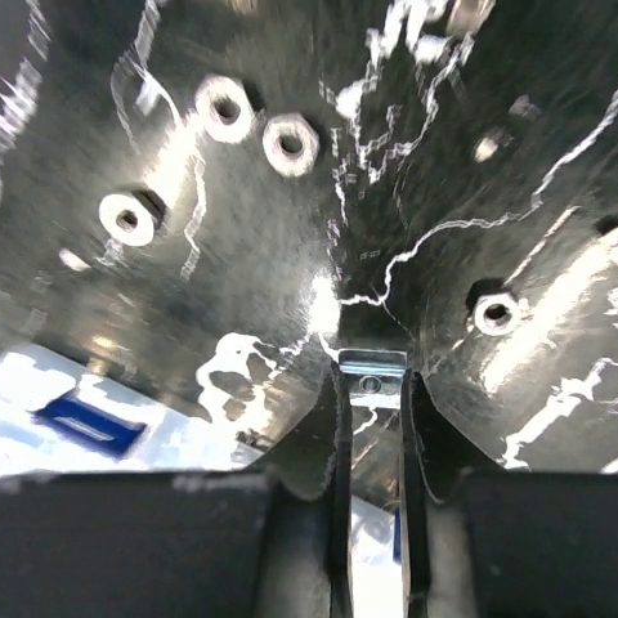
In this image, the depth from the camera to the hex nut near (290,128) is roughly 129mm.
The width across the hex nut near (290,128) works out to 14mm.
